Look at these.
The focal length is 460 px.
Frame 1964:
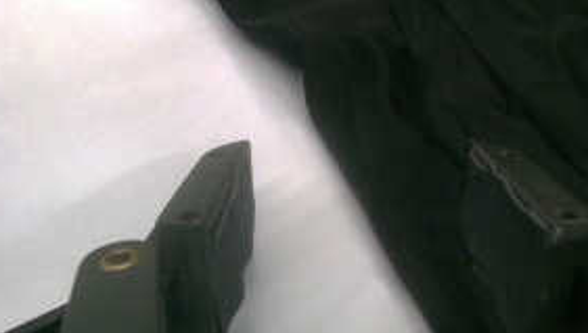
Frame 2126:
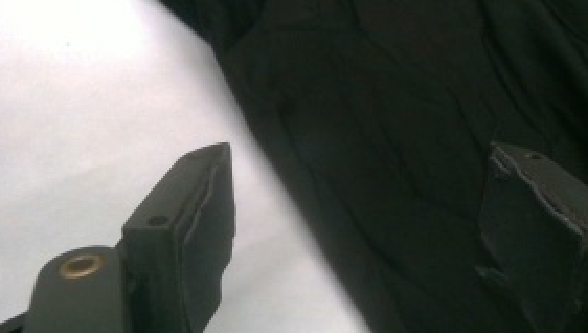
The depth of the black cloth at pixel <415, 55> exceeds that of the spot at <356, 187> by 41 millimeters.
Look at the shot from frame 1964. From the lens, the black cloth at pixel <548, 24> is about 181 millimeters away.
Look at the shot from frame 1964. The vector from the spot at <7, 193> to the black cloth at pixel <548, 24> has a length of 198 millimeters.
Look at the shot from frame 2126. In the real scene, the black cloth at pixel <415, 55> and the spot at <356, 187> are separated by 77 millimeters, point to point.
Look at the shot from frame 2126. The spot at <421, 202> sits 159 millimeters from the camera.
